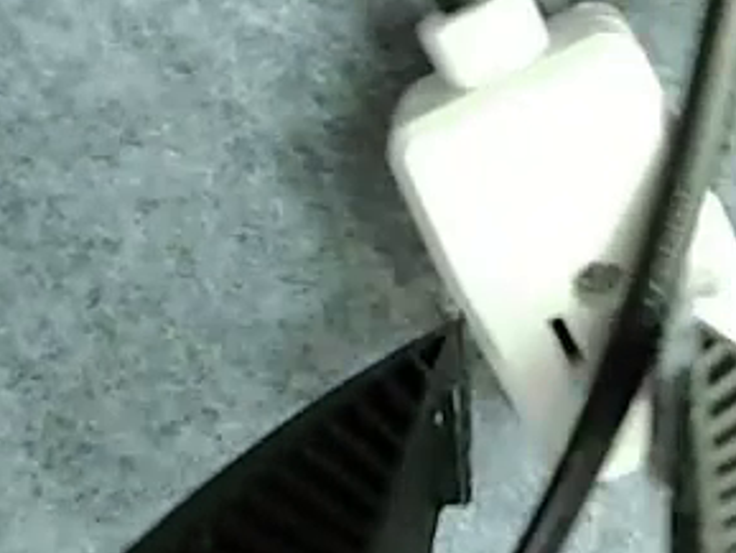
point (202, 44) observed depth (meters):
0.121
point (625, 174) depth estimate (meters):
0.104
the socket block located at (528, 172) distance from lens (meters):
0.105
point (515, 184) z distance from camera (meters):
0.106
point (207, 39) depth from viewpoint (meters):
0.121
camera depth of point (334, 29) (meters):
0.119
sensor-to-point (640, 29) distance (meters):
0.115
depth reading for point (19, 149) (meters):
0.129
